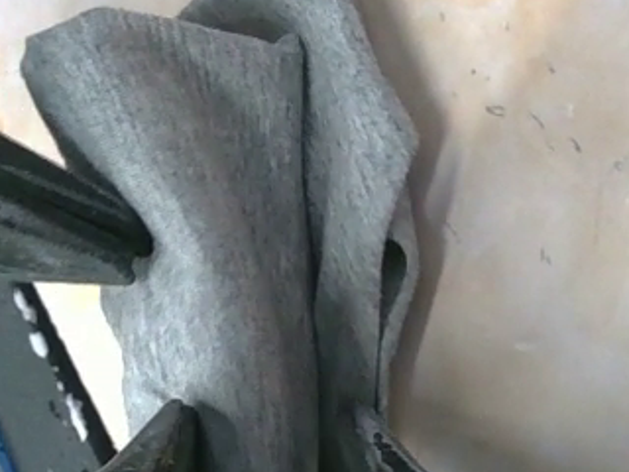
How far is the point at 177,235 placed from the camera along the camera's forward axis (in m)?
0.141

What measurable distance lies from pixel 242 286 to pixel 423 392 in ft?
0.115

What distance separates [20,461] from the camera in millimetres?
294

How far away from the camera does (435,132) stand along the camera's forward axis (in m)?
0.136

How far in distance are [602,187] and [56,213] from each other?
85 millimetres

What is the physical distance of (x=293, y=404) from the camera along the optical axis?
5.59 inches

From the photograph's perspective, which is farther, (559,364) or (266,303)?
(266,303)

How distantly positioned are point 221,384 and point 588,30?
3.01 inches

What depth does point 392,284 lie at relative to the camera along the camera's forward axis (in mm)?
140

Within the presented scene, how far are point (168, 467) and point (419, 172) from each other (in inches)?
2.44

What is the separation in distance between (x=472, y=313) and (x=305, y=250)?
3.3 centimetres

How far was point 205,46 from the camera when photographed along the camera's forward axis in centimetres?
14.6

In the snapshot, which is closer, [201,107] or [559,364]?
[559,364]

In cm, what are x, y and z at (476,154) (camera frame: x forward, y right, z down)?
(13.0, 2.4, -1.2)

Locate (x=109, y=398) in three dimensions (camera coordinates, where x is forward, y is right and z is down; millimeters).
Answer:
(238, -59, 46)

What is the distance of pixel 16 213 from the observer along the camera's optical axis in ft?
0.446

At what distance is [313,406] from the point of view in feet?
0.484

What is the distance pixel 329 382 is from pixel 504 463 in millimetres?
33

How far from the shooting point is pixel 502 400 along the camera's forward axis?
13.0 cm

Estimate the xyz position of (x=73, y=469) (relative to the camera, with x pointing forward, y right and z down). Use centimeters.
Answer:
(25.8, -7.5, 7.3)
